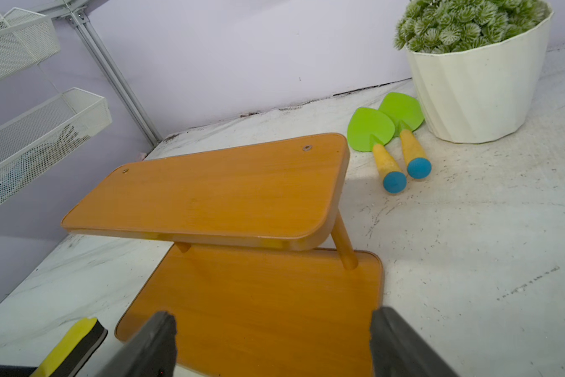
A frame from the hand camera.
required lateral move for the green plant located at (478, 6): Right.
the green plant located at (478, 6) forward separation from the fingertips along the tool axis: 261 millimetres.
Image-frame vertical shift to point the fingers at the green plant located at (478, 6): Up.
